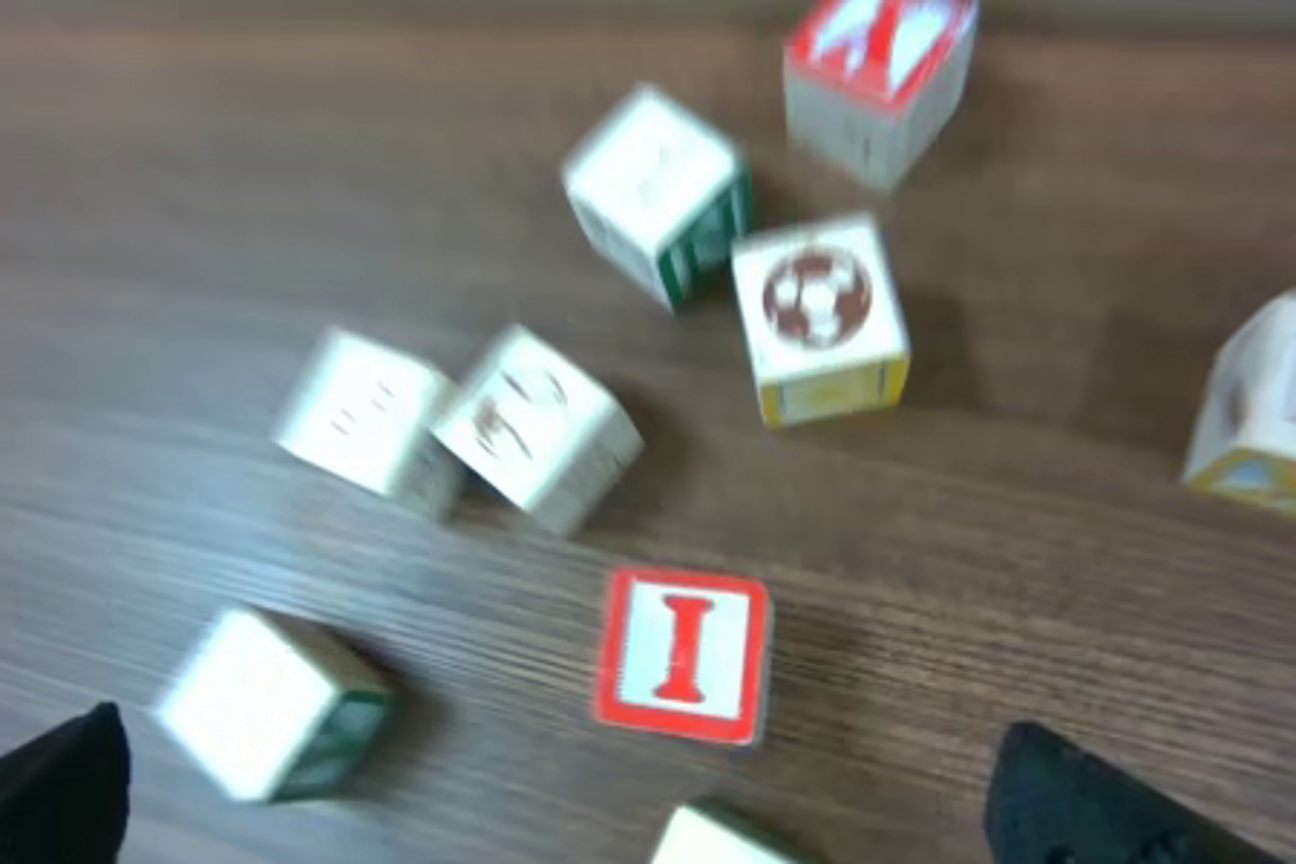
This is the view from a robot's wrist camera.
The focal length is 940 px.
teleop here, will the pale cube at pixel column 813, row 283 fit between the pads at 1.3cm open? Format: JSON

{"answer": false}

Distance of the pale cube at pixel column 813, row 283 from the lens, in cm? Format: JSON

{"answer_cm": 19.6}

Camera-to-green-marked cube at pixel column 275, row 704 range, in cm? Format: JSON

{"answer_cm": 19.8}

